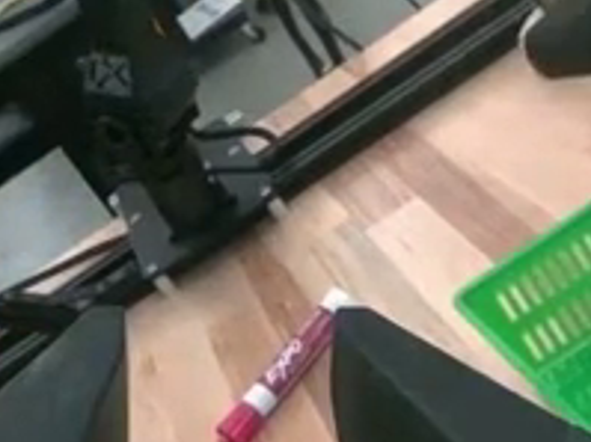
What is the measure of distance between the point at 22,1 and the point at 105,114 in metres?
0.703

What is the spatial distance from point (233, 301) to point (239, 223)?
0.077 m

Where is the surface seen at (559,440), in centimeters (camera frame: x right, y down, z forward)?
(1.9, 1.6, 7.7)

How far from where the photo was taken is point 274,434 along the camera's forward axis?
21.99 inches

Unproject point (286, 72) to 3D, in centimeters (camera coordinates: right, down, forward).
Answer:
(-3.7, -48.6, 317.5)

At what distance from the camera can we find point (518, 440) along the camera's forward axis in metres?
0.076

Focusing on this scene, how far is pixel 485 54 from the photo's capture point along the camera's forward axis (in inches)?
30.89

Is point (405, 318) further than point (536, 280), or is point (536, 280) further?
point (405, 318)

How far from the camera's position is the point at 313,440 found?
542 millimetres

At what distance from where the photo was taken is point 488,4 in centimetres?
82.5

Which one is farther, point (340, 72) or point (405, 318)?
point (340, 72)

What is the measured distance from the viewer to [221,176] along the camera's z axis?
2.603ft

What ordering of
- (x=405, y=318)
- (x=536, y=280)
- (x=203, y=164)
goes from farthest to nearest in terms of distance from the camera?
(x=203, y=164)
(x=405, y=318)
(x=536, y=280)

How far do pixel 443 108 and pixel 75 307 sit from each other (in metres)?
0.329

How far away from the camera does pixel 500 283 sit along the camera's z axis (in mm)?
482

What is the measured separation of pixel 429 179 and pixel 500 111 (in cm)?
7.7

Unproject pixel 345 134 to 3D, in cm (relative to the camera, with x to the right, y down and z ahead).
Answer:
(3.7, -6.9, 77.8)

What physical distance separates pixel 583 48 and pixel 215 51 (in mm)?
3314

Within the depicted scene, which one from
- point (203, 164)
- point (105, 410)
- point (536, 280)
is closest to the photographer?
point (105, 410)

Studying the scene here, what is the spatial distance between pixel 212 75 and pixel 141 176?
9.391ft

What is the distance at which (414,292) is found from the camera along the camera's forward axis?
60.2 cm

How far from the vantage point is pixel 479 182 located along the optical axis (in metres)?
0.660
